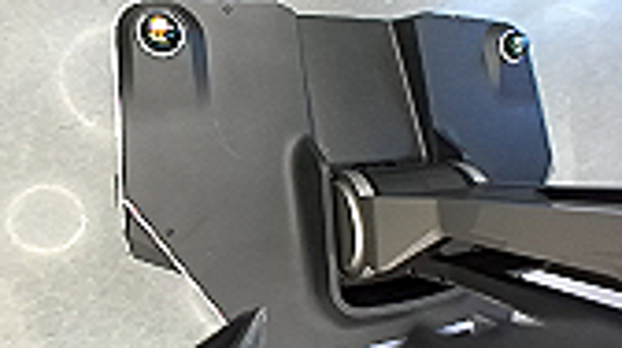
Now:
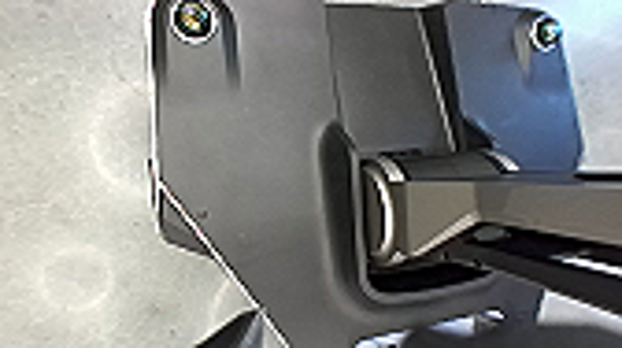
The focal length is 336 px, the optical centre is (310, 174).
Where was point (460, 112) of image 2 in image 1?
[432, 125]
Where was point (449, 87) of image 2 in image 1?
[422, 100]
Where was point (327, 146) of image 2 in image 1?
[298, 160]
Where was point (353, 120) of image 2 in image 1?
[326, 132]
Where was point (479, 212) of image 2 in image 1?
[443, 228]
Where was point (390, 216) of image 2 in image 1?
[360, 231]
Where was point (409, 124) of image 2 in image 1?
[382, 135]
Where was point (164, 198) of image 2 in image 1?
[131, 217]
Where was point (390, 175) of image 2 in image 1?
[360, 190]
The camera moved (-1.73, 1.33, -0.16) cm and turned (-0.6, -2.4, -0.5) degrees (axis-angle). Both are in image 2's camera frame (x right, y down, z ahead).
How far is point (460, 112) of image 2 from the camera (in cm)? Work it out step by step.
Match in image 1: (432, 125)
Lens distortion: small
With the camera's turn undone = (432, 125) rotated by (0.6, 2.4, 0.5) degrees = (449, 122)
Shift in x = 449 - 460 = -11 px
Pixels from centre = 449 - 310 = 139 px
Depth = (focal length * move right - pixels from centre * move ahead) / shift = (336 * (-1.73) - 139 * (-0.16)) / (-11) = (-581.28 - (-22.24)) / (-11) = -559.04 / (-11) = 50.8 cm
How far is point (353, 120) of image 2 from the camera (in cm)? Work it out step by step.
Match in image 1: (326, 132)
Lens distortion: small
With the camera's turn undone = (326, 132) rotated by (0.6, 2.4, 0.5) degrees = (341, 128)
Shift in x = 341 - 353 = -12 px
Pixels from centre = 341 - 310 = 31 px
Depth = (focal length * move right - pixels from centre * move ahead) / shift = (336 * (-1.73) - 31 * (-0.16)) / (-12) = (-581.28 - (-4.96)) / (-12) = -576.32 / (-12) = 48.0 cm
